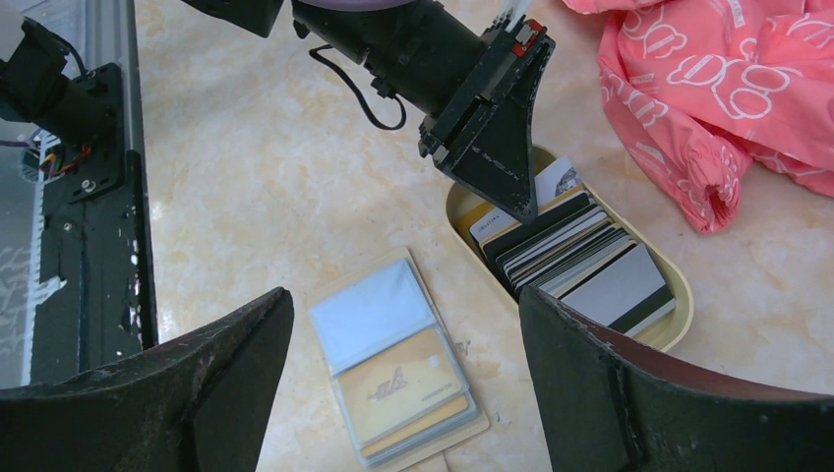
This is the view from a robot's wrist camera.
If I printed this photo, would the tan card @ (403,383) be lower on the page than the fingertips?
Yes.
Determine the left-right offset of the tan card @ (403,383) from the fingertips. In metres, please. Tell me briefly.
I'd say 0.006 metres to the left.
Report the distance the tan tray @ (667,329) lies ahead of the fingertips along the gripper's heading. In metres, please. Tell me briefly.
Something like 0.061 metres.
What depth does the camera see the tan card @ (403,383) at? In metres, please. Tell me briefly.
Roughly 0.319 metres.
